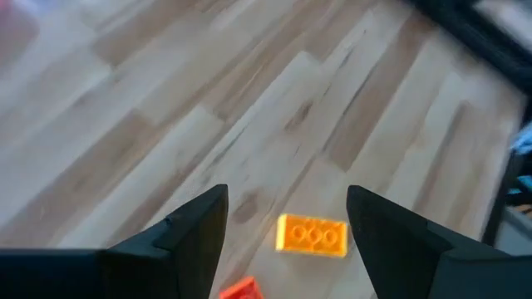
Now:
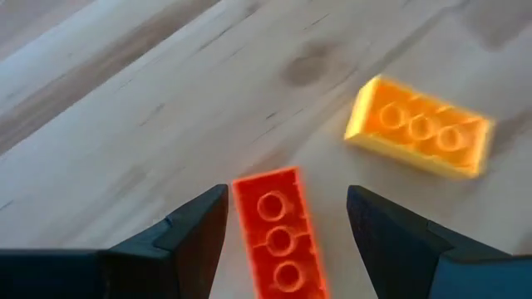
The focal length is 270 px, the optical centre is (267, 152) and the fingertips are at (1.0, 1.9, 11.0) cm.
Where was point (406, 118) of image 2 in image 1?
[305, 232]
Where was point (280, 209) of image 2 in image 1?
out of view
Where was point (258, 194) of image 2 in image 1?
out of view
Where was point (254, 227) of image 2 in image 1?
out of view
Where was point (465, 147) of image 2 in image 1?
[337, 240]
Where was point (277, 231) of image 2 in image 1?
out of view
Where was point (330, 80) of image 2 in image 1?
[261, 212]
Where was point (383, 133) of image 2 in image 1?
[295, 244]
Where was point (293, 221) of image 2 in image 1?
out of view
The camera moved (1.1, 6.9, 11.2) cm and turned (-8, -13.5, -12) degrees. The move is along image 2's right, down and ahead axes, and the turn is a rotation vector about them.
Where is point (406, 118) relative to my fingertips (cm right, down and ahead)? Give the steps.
In image 1: (305, 232)
Lens distortion: small
Without the rotation = (305, 232) rotated by (8, 13.5, 12) degrees = (356, 209)
Shift in y = 209 - 118 = 91 px
Pixels from centre = 209 - 152 = 57 px
Depth = (focal length × move down - pixels from centre × move ahead) / shift = (270 × 6.9 - 57 × 11.2) / 91 = (1863 - 638.4) / 91 = 1224.6 / 91 = 13.5 cm
Right of the camera = (x - centre x) × depth / focal length = (406 - 267) × 13.5 / 270 = 7.0 cm
Down from the camera = (y - centre y) × depth / focal length = (118 - 152) × 13.5 / 270 = -1.7 cm
From the fingertips = (right, down, depth) - fingertips = (7.0, -1.7, 13.5) - (1.0, 1.9, 11.0) = (6.0, -3.6, 2.5) cm
Between the fingers? no
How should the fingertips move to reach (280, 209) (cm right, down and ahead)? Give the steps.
In image 1: out of view, so can't triangulate
Estimated depth ≈ 12.6 cm
Right of the camera = (x - centre x) × depth / focal length = (280 - 267) × 12.6 / 270 = 0.6 cm
Down from the camera = (y - centre y) × depth / focal length = (209 - 152) × 12.6 / 270 = 2.7 cm
From the fingertips = (right, down, depth) - fingertips = (0.6, 2.7, 12.6) - (1.0, 1.9, 11.0) = (-0.4, 0.8, 1.6) cm
Between the fingers? maybe
